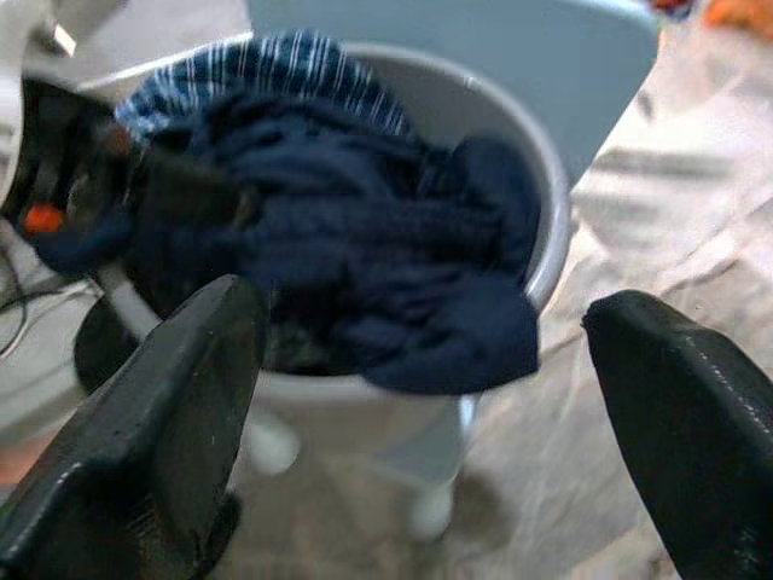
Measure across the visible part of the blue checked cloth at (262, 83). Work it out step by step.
Real span ~ 20.3 cm
Edge pixels: (141, 86), (379, 82)
Apparent span = sqrt((379 - 141)**2 + (86 - 82)**2) = 238 px
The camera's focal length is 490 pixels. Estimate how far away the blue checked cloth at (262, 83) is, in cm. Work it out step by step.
Depth = focal length * real span / apparent span = 490 * 20.3 / 238 = 41.8 cm
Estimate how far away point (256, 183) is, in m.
0.325
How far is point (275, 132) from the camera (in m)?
0.385
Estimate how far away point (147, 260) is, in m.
0.302
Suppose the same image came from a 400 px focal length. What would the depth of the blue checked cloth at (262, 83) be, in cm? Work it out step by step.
Depth = focal length * real span / apparent span = 400 * 20.3 / 238 = 34.1 cm
